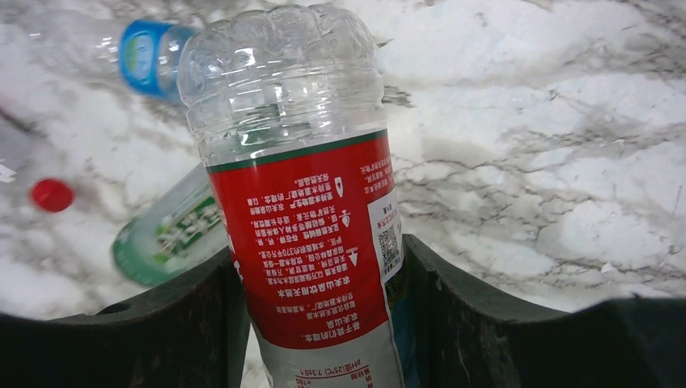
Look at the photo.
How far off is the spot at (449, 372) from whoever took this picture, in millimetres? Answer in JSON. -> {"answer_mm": 84}
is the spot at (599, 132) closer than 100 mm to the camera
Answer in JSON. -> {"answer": false}
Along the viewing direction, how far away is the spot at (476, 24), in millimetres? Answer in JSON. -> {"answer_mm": 270}
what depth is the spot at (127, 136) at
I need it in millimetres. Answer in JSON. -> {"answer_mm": 358}
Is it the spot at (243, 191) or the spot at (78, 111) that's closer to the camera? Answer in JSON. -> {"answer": "spot at (243, 191)"}
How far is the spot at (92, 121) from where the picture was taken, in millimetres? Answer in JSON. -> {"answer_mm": 369}
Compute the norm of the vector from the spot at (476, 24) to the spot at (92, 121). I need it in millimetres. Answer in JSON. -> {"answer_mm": 387}
